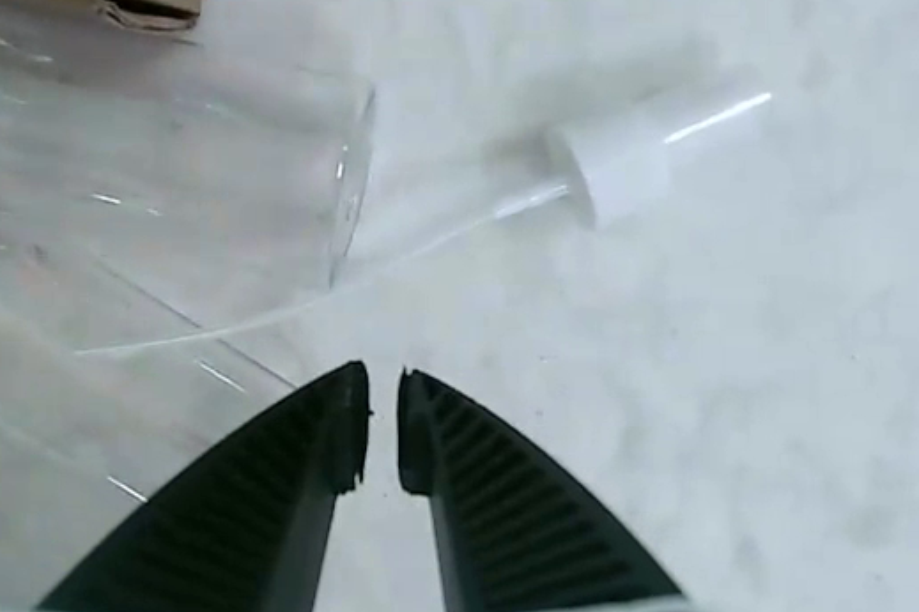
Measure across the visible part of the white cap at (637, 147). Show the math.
Real size ≈ 4.6 cm
Edge pixels: (568, 182), (760, 87)
Size in pixels = √((760 - 568)² + (182 - 87)²) = 214 px
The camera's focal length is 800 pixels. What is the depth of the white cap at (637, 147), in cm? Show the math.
Depth = focal length · real size / size in pixels = 800 · 4.6 / 214 = 17.2 cm
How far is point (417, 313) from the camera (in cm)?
19.0
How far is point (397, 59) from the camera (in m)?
0.179
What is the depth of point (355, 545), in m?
0.203
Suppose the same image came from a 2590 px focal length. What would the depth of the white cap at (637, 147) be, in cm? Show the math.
Depth = focal length · real size / size in pixels = 2590 · 4.6 / 214 = 55.7 cm
